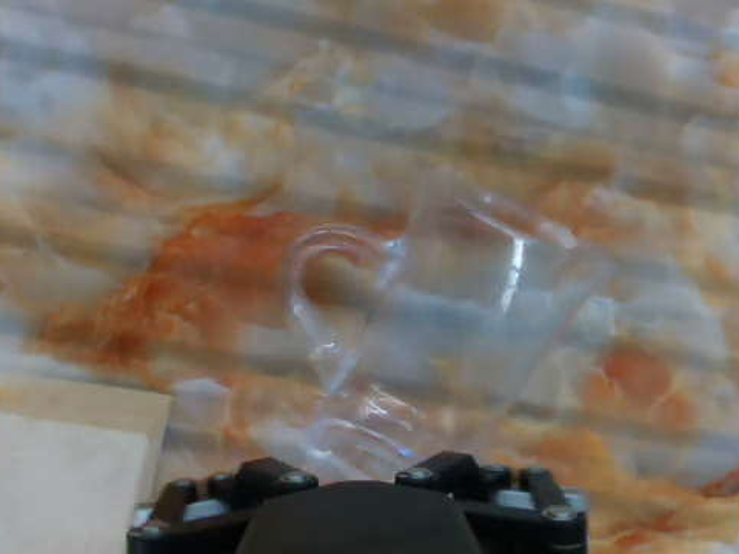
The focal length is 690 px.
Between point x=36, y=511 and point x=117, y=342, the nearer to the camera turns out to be point x=36, y=511.
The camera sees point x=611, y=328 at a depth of 35.5 centimeters.
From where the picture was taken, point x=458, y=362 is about 34.5 centimeters away.
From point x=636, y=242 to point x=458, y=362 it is 10.9 centimeters.
